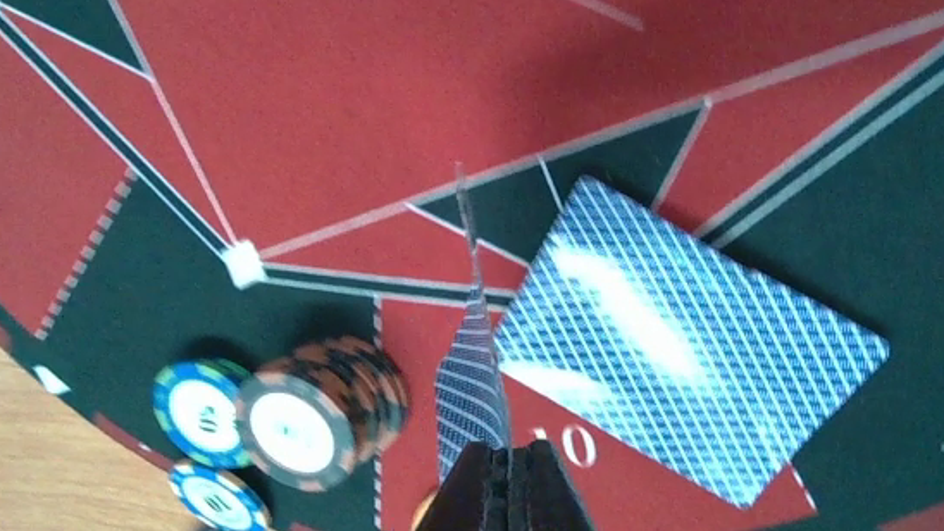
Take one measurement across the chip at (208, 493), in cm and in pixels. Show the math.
True span ~ 4.1 cm
Opposite edges: (169, 474), (270, 524)
Span in pixels = sqrt((270 - 169)**2 + (524 - 474)**2) = 113 px
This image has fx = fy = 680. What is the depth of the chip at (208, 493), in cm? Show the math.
Depth = focal length * true span / span in pixels = 680 * 4.1 / 113 = 24.7 cm
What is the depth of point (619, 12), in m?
0.156
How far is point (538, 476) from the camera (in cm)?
7.9
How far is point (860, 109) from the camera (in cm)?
14.9
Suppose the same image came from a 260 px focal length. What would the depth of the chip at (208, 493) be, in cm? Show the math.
Depth = focal length * true span / span in pixels = 260 * 4.1 / 113 = 9.4 cm
